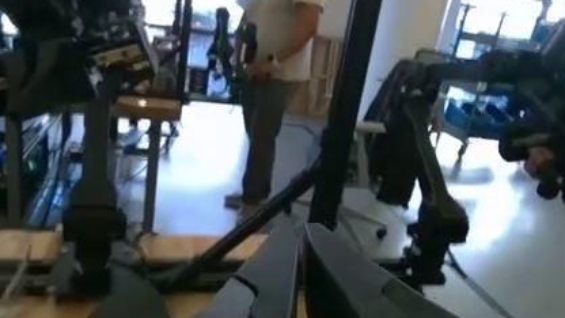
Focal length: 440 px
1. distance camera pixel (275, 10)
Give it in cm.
That's 221.3 centimetres.
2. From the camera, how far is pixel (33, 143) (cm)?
Its depth is about 230.2 centimetres.
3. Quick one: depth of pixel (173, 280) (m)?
Roughly 0.700 metres from the viewpoint.
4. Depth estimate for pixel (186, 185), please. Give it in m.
Around 3.046 metres.
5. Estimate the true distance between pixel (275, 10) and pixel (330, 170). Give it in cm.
That's roughly 169.9 centimetres.
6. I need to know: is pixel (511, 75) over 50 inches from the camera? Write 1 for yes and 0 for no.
0
